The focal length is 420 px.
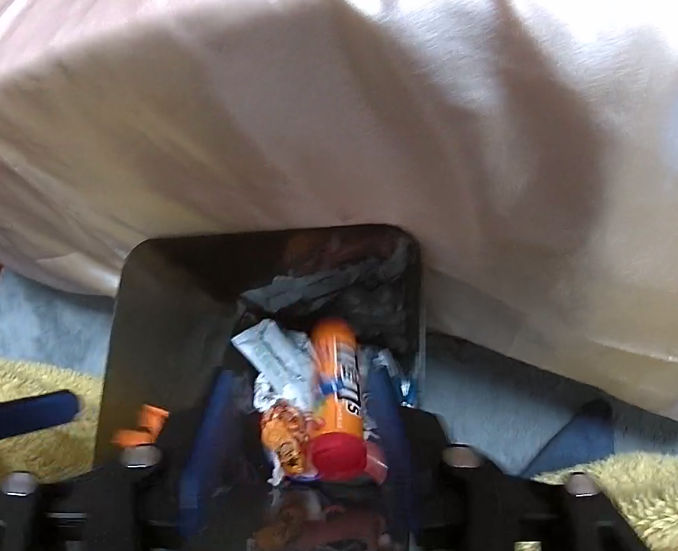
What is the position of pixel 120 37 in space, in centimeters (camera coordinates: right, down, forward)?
(-6.3, -7.2, 9.7)

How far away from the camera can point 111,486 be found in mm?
62

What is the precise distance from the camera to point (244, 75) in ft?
0.341

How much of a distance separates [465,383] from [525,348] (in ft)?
0.469

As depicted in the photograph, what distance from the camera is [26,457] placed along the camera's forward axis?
0.716ft

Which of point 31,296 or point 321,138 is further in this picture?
point 31,296

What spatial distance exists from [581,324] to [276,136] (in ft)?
0.556

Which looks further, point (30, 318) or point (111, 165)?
point (30, 318)

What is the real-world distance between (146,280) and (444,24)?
0.255 metres

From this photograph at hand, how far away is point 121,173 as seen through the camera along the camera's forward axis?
171 millimetres

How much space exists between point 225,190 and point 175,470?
0.435 feet

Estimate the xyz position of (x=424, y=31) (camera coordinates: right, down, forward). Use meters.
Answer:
(0.020, -0.053, 0.079)

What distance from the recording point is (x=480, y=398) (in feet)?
1.273

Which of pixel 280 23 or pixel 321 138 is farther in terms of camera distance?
pixel 321 138

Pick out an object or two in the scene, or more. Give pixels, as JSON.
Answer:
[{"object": "bin", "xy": [162, 320]}, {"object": "orange candy tube", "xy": [337, 386]}]

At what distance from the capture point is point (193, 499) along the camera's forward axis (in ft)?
0.216

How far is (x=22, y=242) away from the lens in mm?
292

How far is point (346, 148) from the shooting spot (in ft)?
0.422
